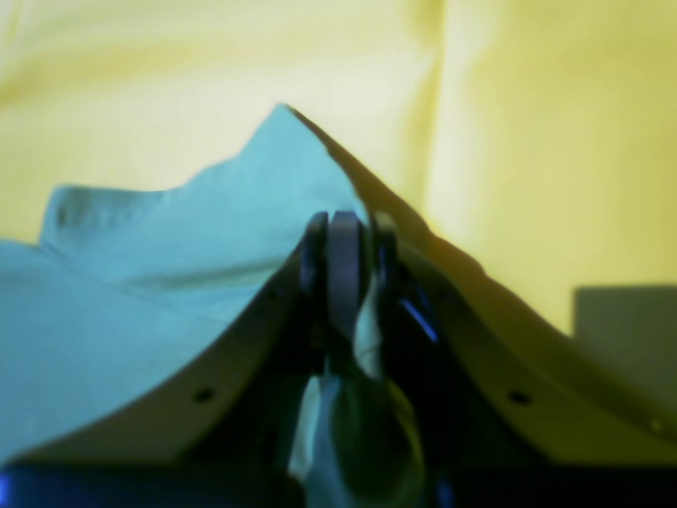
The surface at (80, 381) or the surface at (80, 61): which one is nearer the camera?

That's the surface at (80, 381).

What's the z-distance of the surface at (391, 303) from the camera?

The camera is 9.6 cm from the surface at (391, 303).

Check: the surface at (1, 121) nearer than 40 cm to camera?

Yes.

